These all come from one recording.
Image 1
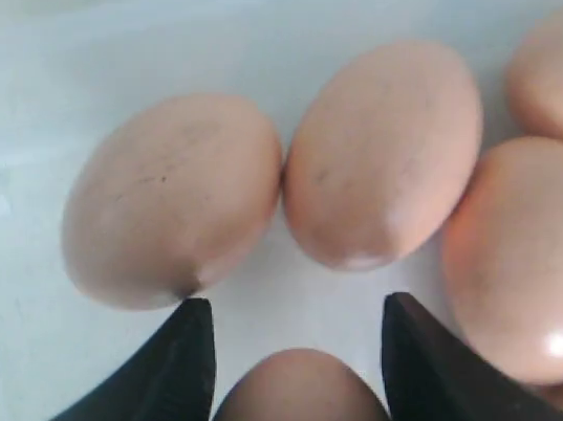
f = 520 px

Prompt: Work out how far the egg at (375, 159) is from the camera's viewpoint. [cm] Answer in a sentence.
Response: The range from the camera to the egg at (375, 159) is 11.4 cm.

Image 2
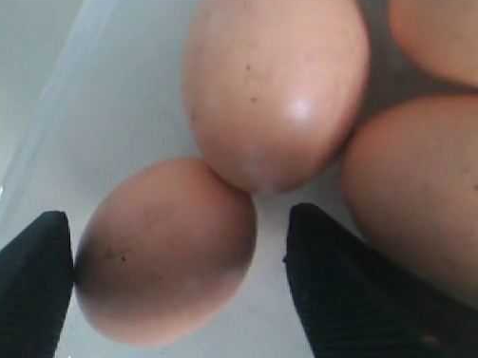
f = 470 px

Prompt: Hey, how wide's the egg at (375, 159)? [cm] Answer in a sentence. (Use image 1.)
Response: A grasp on the egg at (375, 159) requires a jaw opening of about 4.1 cm.

